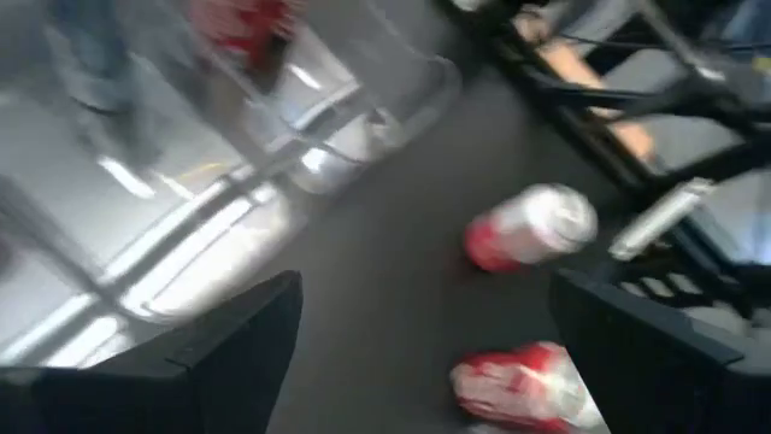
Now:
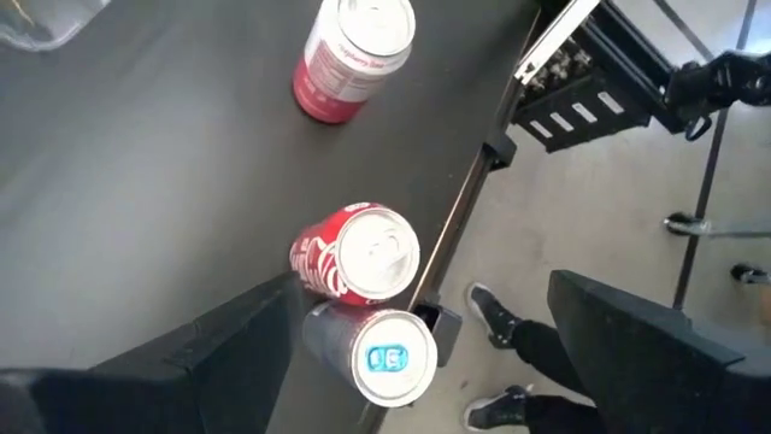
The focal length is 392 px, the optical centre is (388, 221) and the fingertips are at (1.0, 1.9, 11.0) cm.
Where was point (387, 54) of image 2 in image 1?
[577, 241]
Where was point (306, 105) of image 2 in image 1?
[476, 257]
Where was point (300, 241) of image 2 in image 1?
[478, 365]
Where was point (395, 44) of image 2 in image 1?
[583, 236]
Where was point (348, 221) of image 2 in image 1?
[553, 358]
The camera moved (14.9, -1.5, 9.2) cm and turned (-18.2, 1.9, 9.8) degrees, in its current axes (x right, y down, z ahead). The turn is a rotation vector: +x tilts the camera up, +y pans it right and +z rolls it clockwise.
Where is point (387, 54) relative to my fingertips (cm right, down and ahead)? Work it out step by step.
Same point in image 1: (577, 241)
Lens distortion: small
Without the rotation = (577, 241) rotated by (18.2, -1.9, -9.8) degrees = (560, 82)
Disparity in x = 560 − 387 = 173 px
Pixels from centre = 560 − 388 = 172 px
Depth = (focal length × move right − pixels from centre × move ahead) ÷ disparity = (392 × 14.9 − 172 × 9.2) ÷ 173 = (5840.8 − 1582.4) ÷ 173 = 4258.4 ÷ 173 = 24.6 cm
Right of the camera = (x − centre x) × depth ÷ focal length = (387 − 388) × 24.6 ÷ 392 = -0.1 cm
Down from the camera = (y − centre y) × depth ÷ focal length = (54 − 221) × 24.6 ÷ 392 = -10.5 cm
Offset = (right, down, depth) − fingertips = (-0.1, -10.5, 24.6) − (1.0, 1.9, 11.0) = (-1.1, -12.4, 13.6) cm
Between the fingers? no
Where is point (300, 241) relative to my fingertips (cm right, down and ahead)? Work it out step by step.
Same point in image 1: (478, 365)
Lens distortion: small
Without the rotation = (478, 365) rotated by (18.2, -1.9, -9.8) degrees = (471, 220)
Disparity in x = 471 − 300 = 171 px
Pixels from centre = 471 − 388 = 83 px
Depth = (focal length × move right − pixels from centre × move ahead) ÷ disparity = (392 × 14.9 − 83 × 9.2) ÷ 171 = (5840.8 − 763.6) ÷ 171 = 5077.2 ÷ 171 = 29.7 cm
Right of the camera = (x − centre x) × depth ÷ focal length = (300 − 388) × 29.7 ÷ 392 = -6.7 cm
Down from the camera = (y − centre y) × depth ÷ focal length = (241 − 221) × 29.7 ÷ 392 = 1.5 cm
Offset = (right, down, depth) − fingertips = (-6.7, 1.5, 29.7) − (1.0, 1.9, 11.0) = (-7.7, -0.4, 18.7) cm
Between the fingers? no
